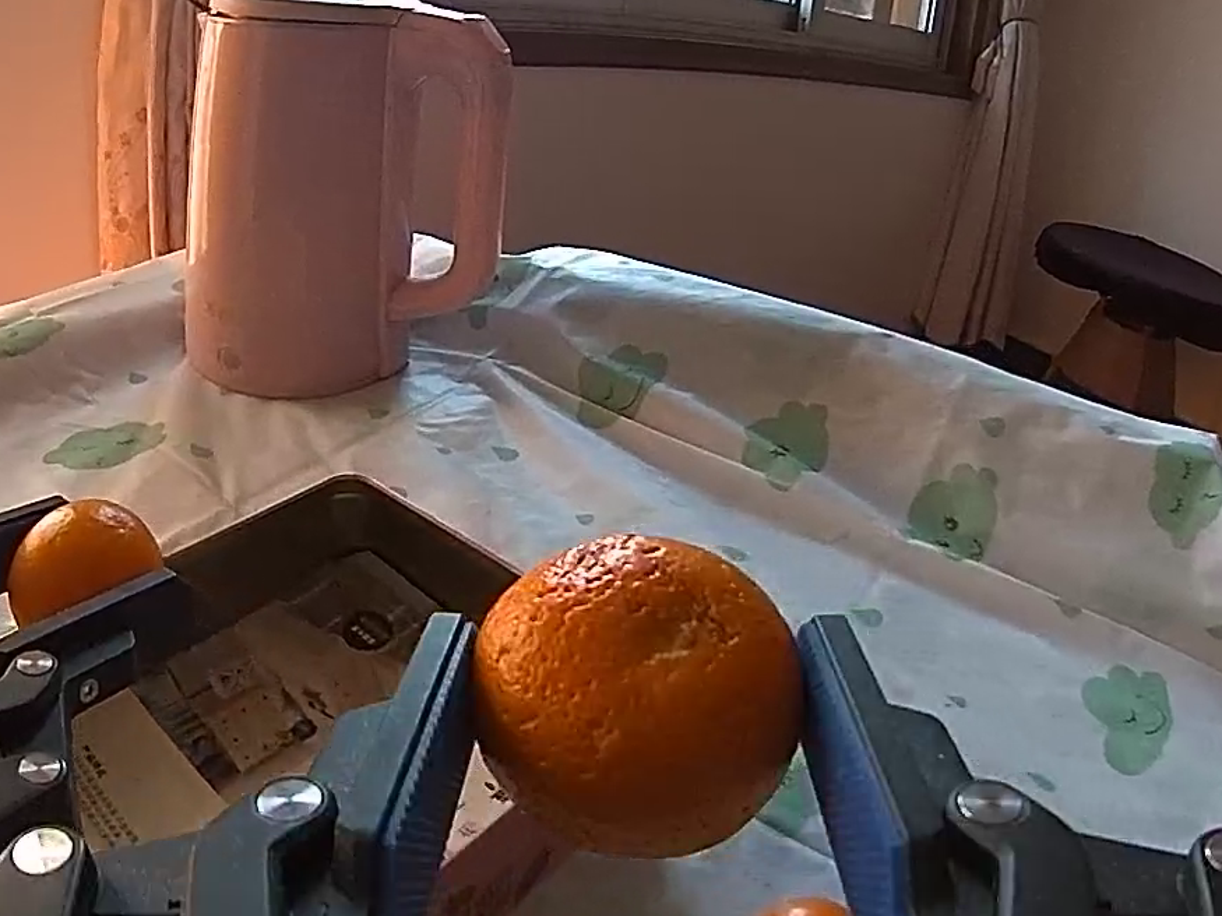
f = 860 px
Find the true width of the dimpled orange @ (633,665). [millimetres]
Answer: 42 mm
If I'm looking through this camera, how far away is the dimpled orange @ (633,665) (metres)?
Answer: 0.099 m
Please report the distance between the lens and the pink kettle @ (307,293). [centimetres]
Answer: 43.0 cm
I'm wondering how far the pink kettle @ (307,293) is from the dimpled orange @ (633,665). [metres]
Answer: 0.384 m
